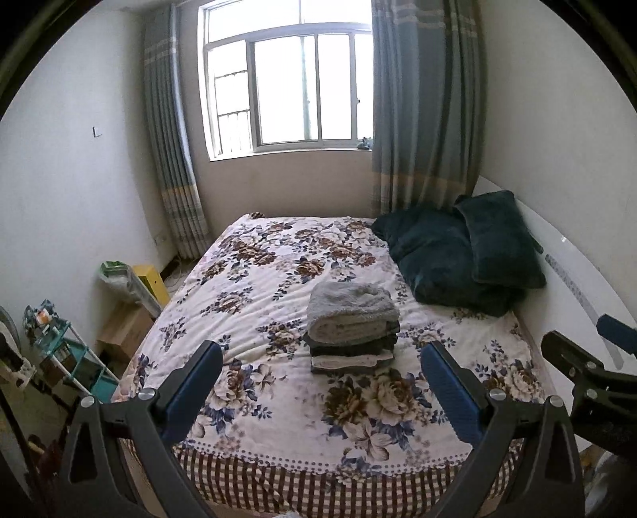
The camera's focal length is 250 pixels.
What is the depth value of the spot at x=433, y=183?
157.8 cm.
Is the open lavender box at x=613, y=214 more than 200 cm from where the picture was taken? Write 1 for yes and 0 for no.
Not in frame.
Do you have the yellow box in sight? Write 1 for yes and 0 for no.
1
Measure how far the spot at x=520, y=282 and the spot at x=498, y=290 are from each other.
11.7 cm.
